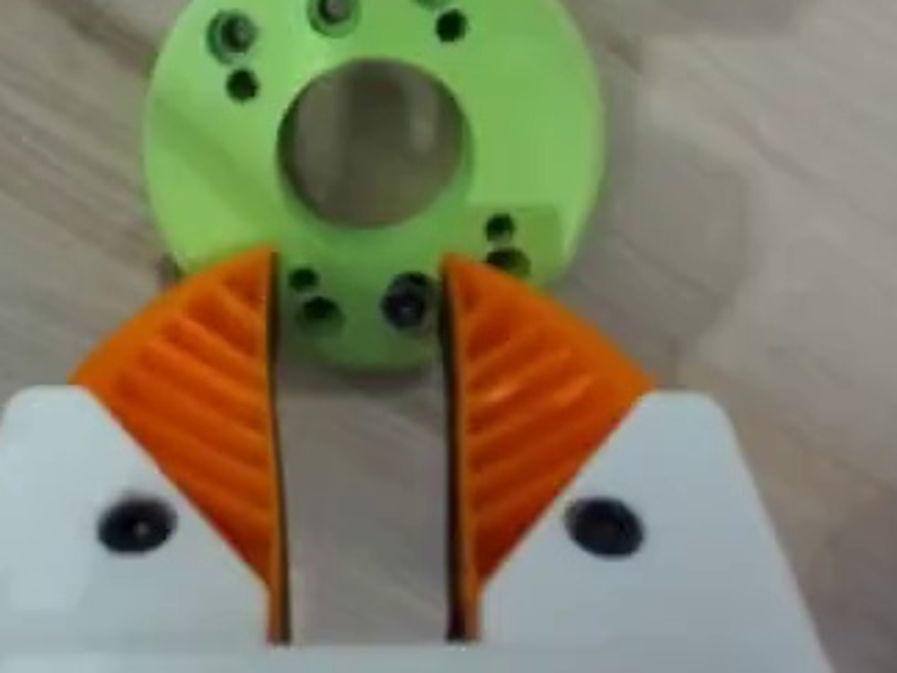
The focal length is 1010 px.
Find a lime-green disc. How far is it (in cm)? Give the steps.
Pixel: (438, 6)
Edge pixels: (178, 259), (561, 9)
Size in the image = √((561 - 178)² + (259 - 9)²) = 457 px
True size ≈ 8.6 cm
Distance = focal length · true size / size in the image = 1010 · 8.6 / 457 = 19.0 cm
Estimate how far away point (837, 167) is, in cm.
21.7
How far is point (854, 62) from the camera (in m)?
0.21
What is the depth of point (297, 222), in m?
0.20
